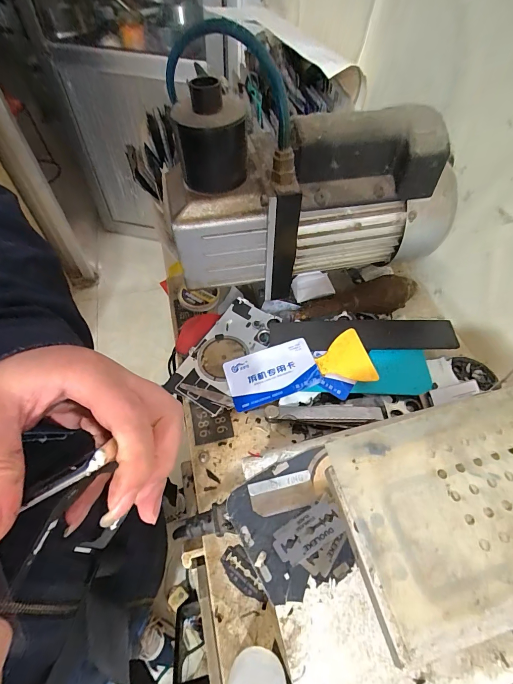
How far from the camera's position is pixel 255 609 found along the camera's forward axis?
0.759 ft

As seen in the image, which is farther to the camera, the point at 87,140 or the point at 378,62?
the point at 87,140

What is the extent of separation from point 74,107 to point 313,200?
1.618 meters

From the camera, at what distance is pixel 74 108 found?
4.568 ft

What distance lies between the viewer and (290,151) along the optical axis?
0.253 meters

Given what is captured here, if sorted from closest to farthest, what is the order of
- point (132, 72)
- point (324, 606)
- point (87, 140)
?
1. point (324, 606)
2. point (132, 72)
3. point (87, 140)

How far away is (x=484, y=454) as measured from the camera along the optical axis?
0.166 m

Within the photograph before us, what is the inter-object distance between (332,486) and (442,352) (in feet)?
0.826

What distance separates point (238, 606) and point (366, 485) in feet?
0.508

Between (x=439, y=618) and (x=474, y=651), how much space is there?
0.067 m

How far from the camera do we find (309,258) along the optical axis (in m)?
0.326

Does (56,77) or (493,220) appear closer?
(493,220)

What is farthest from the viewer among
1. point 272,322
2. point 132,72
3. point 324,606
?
point 132,72

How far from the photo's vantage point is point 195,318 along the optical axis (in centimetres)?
37.6

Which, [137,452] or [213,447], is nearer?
[137,452]

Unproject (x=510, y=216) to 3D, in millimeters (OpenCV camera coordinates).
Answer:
(275, -136, 357)

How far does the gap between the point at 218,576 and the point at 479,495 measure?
7.38 inches

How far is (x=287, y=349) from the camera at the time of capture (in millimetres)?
330

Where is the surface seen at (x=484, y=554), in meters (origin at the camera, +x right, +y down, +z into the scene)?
(0.098, 0.091, 0.141)

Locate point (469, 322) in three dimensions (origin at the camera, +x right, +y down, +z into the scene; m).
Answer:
(0.284, -0.027, 0.439)

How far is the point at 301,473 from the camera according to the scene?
20.7cm

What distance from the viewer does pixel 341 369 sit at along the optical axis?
317 millimetres

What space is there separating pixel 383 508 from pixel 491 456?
0.210ft
